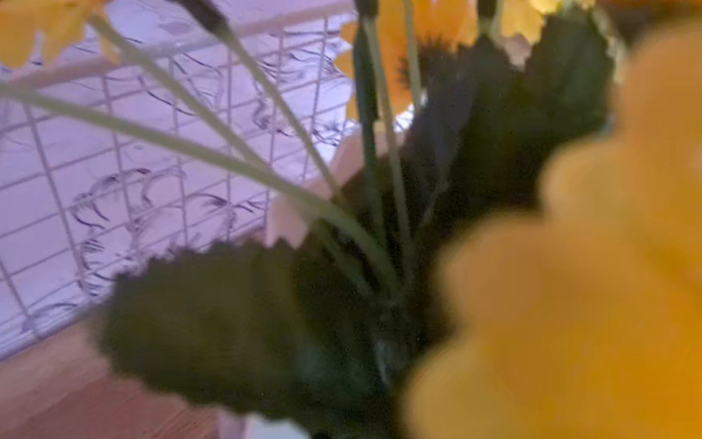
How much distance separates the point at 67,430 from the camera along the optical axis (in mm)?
146

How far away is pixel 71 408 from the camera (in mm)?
149

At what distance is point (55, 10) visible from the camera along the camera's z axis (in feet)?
0.294

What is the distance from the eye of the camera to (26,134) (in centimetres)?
20.6

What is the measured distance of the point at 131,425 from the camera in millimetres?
148

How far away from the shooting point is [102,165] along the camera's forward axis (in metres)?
0.204
